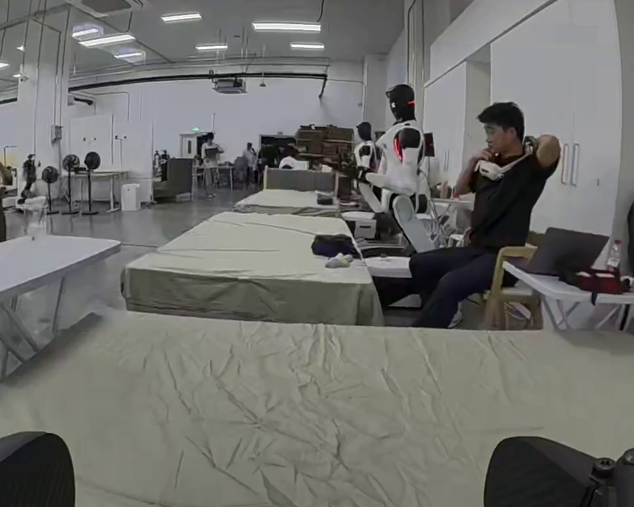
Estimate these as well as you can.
- What's the camera's distance to point (x=259, y=290) in meters?
- 1.56 m
- Judging from the image, how far is point (x=481, y=37) from point (x=69, y=93) in meters?
- 8.24 m
- I want the one farther from the camera, point (x=476, y=10) or point (x=175, y=3).
- point (x=175, y=3)
